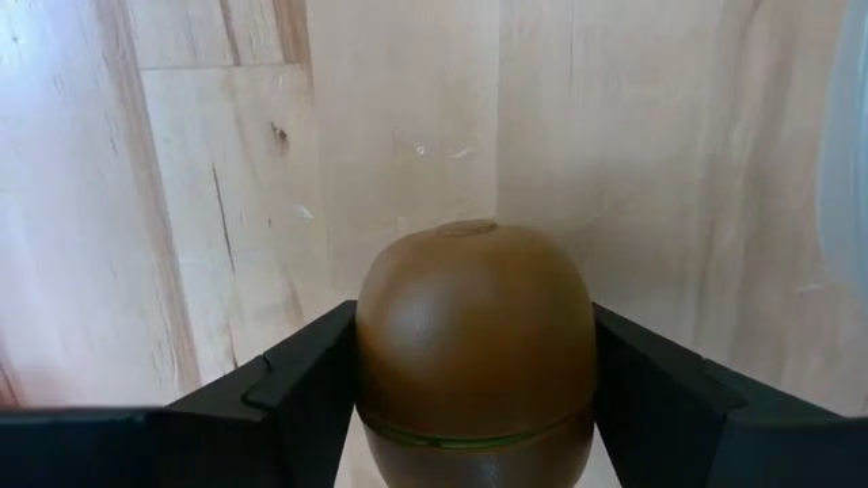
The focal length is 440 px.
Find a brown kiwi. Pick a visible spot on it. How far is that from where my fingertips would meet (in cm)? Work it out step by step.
Where the fingertips would meet: pixel (478, 324), depth ≈ 11.0 cm
Brown kiwi: pixel (475, 344), depth ≈ 7.8 cm
Ahead = object depth - fingertip depth = 7.8 - 11.0 = -3.2 cm
Right of the fingertips ≈ -0.3 cm
Down from the fingertips ≈ -0.2 cm
Distance = √(ahead² + right² + down²) = √((-3.2)² + (-0.3)² + (-0.2)²) = 3.2 cm
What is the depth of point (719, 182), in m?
0.099
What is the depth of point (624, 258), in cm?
10.7
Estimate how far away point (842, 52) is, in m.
0.088
